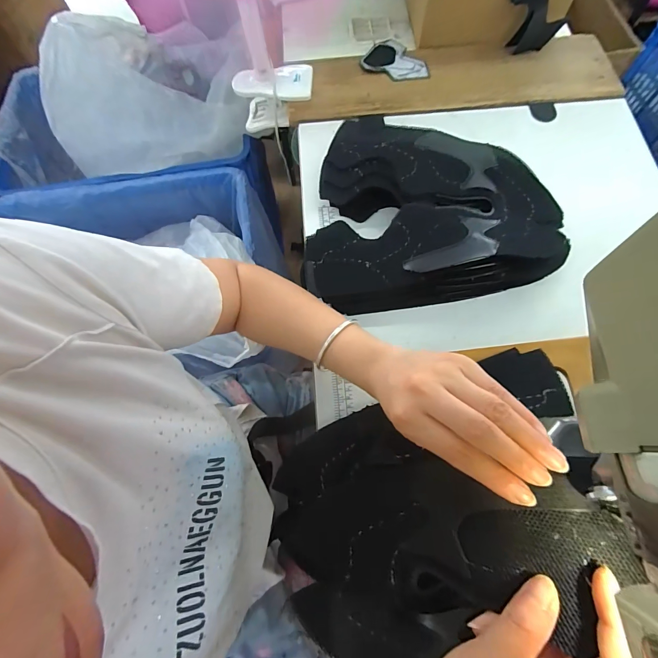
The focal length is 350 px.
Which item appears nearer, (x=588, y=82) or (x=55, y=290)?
(x=55, y=290)

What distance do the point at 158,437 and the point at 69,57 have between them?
0.949m

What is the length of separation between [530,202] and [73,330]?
0.501m

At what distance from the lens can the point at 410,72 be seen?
0.613 meters

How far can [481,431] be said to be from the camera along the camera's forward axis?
21.2 centimetres

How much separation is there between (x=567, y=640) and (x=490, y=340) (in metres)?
0.313

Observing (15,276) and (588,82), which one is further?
(588,82)

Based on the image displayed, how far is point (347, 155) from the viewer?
49.5 centimetres

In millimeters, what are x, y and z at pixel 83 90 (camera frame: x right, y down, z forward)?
(-539, -524, 775)

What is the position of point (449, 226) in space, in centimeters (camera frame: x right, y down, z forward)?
(14.6, -12.3, 41.8)

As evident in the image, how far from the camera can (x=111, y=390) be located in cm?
22.7

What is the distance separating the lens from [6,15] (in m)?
1.406

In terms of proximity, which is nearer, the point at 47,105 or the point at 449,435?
the point at 449,435

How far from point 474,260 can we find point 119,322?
1.127ft

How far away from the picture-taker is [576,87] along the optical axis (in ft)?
1.888

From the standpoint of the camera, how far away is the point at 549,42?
610 mm

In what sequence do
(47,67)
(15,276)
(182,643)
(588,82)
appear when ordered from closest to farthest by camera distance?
(15,276) → (182,643) → (588,82) → (47,67)

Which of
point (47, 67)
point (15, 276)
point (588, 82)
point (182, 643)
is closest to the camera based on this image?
point (15, 276)

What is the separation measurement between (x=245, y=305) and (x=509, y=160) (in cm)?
38.8

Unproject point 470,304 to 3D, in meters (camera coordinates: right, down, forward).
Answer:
(0.191, -0.033, 0.465)

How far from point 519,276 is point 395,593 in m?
0.357

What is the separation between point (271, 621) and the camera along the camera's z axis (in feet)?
1.679

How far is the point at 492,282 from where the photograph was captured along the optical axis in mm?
421
